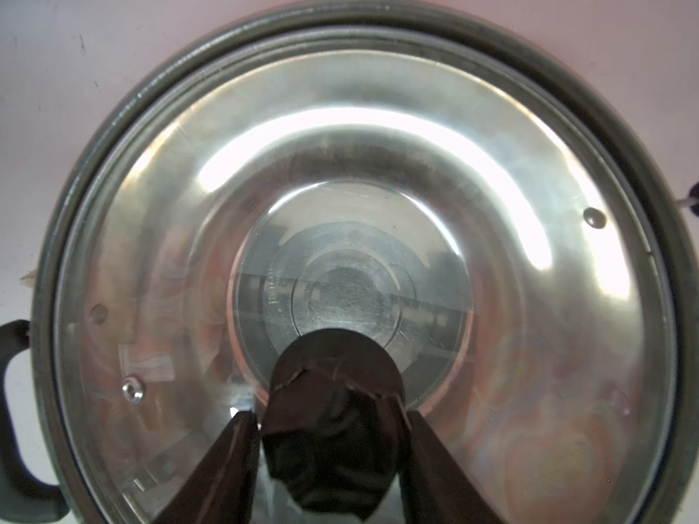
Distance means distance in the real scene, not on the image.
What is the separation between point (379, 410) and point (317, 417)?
0.054 feet

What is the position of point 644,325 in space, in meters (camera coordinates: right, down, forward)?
(0.115, 0.023, 0.121)

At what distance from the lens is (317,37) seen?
119 mm

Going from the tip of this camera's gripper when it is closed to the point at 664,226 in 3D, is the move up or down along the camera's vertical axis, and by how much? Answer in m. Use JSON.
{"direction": "up", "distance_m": 0.062}

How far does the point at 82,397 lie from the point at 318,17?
195mm

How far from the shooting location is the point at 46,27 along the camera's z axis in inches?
8.86

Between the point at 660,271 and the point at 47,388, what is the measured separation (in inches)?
10.26

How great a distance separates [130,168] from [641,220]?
21.9 cm

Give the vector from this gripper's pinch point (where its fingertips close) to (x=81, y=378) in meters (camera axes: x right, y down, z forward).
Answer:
(-0.130, 0.004, 0.044)

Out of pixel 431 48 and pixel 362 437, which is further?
pixel 431 48

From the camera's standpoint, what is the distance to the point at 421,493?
7.0cm

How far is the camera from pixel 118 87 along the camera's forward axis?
22.7 centimetres

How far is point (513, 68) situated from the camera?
0.374 ft

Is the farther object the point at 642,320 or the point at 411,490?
the point at 642,320

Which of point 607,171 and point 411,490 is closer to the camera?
point 411,490

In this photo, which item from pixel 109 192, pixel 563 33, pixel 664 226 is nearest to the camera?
pixel 664 226

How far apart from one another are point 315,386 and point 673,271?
133mm

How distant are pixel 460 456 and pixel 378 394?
0.125 meters

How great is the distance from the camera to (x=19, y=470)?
0.425ft

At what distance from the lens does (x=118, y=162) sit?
0.135 meters

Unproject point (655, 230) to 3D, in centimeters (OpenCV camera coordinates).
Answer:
(11.1, -1.1, 11.2)

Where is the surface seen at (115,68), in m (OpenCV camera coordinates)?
(-0.188, -0.145, 0.226)

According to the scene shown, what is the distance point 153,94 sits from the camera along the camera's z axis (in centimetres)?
12.4

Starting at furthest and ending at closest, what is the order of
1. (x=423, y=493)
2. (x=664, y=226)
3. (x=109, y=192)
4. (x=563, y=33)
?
1. (x=563, y=33)
2. (x=109, y=192)
3. (x=664, y=226)
4. (x=423, y=493)

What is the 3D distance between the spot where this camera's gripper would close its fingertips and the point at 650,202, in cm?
13.3

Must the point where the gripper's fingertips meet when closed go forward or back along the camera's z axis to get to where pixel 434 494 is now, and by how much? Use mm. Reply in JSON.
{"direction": "back", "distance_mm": 30}

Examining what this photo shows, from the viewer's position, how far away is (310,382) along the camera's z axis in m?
0.081
